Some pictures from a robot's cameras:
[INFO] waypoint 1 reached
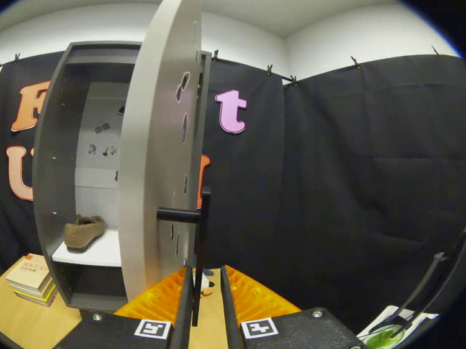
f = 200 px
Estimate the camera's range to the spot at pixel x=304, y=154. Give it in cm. 108.7
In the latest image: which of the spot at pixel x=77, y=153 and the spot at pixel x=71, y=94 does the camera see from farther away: spot at pixel x=77, y=153
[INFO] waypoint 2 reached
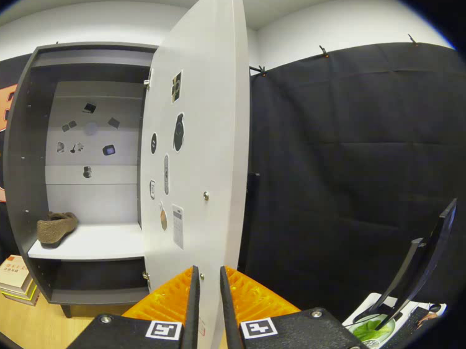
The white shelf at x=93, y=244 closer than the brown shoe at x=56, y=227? No.
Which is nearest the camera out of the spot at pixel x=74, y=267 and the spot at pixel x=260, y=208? spot at pixel x=74, y=267
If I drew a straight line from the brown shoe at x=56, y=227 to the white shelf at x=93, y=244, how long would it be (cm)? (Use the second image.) 11.7
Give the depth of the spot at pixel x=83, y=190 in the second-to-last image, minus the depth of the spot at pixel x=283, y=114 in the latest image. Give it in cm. -53.7
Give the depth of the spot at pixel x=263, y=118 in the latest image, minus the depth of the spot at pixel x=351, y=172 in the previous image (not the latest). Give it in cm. 29.0
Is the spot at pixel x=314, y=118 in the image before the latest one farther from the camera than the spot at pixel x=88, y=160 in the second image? Yes.
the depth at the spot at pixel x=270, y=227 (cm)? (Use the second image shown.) 108.1
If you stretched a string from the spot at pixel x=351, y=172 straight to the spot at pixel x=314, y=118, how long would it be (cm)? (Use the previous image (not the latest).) 40.4
